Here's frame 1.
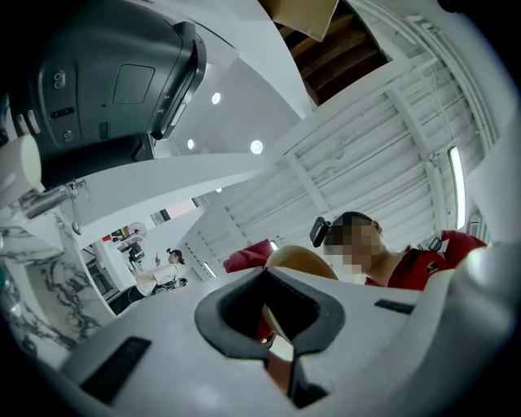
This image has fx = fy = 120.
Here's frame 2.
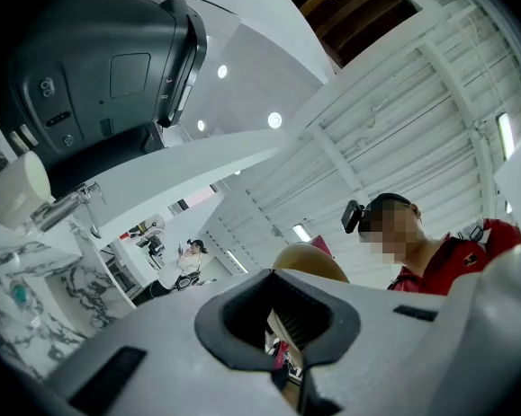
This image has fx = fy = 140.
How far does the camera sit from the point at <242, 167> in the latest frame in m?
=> Approximately 1.12m.
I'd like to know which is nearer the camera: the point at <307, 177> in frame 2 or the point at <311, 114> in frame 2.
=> The point at <311, 114> in frame 2 is nearer the lens.
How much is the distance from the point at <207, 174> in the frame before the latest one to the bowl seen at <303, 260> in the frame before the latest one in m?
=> I'd say 0.85m.
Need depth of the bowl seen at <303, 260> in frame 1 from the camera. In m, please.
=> The depth is 0.14m.
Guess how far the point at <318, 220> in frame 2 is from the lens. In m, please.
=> That's 2.27m.
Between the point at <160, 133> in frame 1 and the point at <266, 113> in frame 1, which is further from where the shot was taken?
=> Farther: the point at <266, 113> in frame 1
